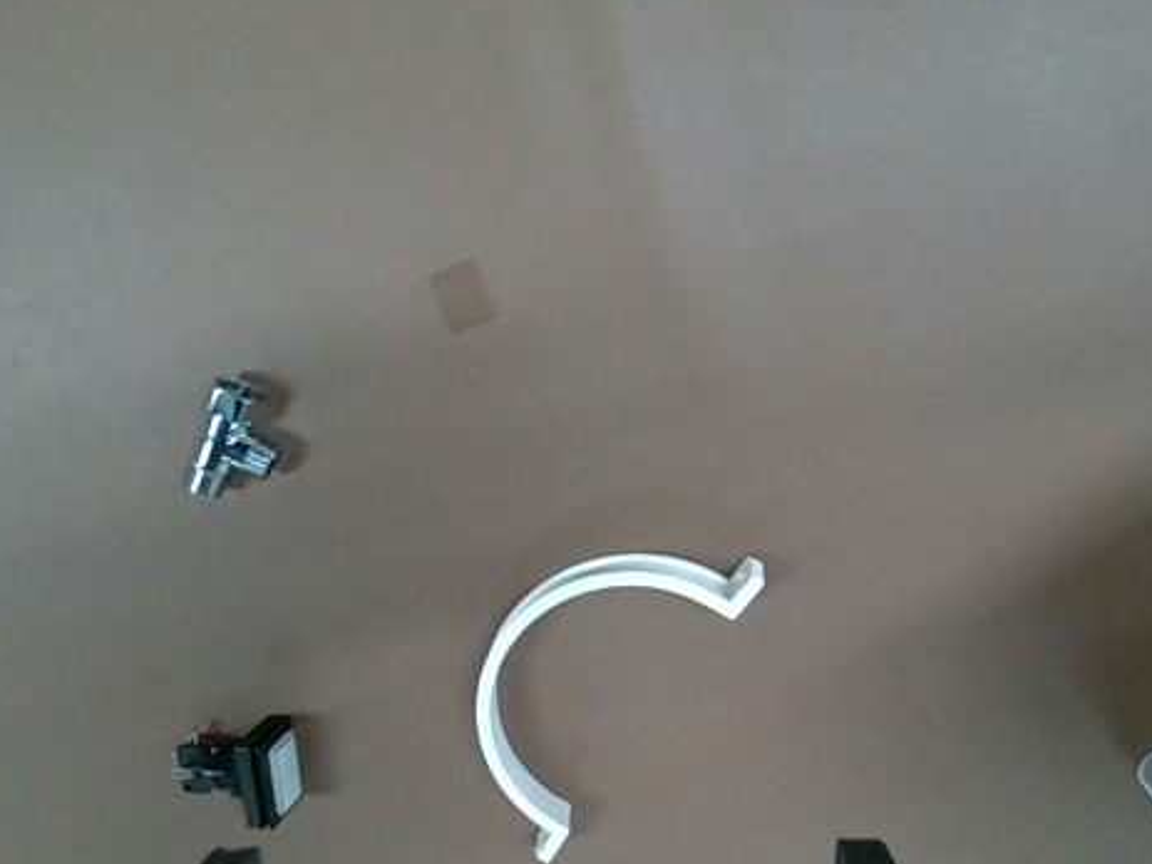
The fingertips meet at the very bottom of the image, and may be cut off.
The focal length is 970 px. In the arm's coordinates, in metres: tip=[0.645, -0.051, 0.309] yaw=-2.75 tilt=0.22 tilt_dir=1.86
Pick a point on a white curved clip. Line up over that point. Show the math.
White curved clip: at (626, 572)
Where the gripper would land: (607, 425)
Error right in the image ≈ 0.008 m
Error up in the image ≈ -0.072 m
Image right, in the arm's axes = (cos(yaw), sin(yaw)) = (cos(-2.75), sin(-2.75)) = (-0.924, -0.382)
Image up, in the arm's axes = (-sin(yaw), cos(yaw)) = (0.382, -0.924)
Move = error right × image right + error up × image up = 0.008 × (-0.924, -0.382) + (-0.072) × (0.382, -0.924) = (-0.035, 0.063) m
Goal = tip + move = (0.645, -0.051) + (-0.035, 0.063) = (0.610, 0.012) m
Distance to move = √((-0.035)² + 0.063²) = 0.072 m
Lined up to begin with (within 0.02 m)? 0.072 ≥ 0.02, so no
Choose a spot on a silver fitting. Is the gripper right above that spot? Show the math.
Silver fitting: at (229, 448)
Where the gripper would land: (607, 425)
Error right in the image ≈ -0.179 m
Error up in the image ≈ -0.003 m
Image right, in the arm's axes = (cos(yaw), sin(yaw)) = (cos(-2.75), sin(-2.75)) = (-0.924, -0.382)
Image up, in the arm's axes = (-sin(yaw), cos(yaw)) = (0.382, -0.924)
Move = error right × image right + error up × image up = -0.179 × (-0.924, -0.382) + (-0.003) × (0.382, -0.924) = (0.164, 0.071) m
Goal = tip + move = (0.645, -0.051) + (0.164, 0.071) = (0.809, 0.020) m
Distance to move = √(0.164² + 0.071²) = 0.179 m
Lined up (within 0.02 m)? 0.179 ≥ 0.02, so no
